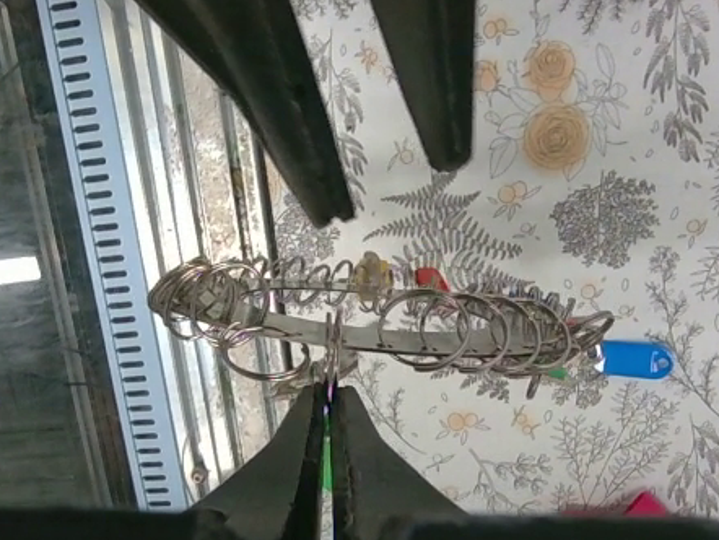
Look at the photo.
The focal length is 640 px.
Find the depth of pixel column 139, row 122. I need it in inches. The camera is 16.4 in from pixel column 139, row 122.
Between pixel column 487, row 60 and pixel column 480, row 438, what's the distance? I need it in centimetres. About 24.4 cm.
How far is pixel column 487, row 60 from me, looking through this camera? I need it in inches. It's about 15.4 in away.
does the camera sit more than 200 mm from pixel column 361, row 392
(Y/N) Y
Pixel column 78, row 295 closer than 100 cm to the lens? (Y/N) Y
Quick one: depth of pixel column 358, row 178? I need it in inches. Pixel column 358, row 178 sits about 16.2 in away.
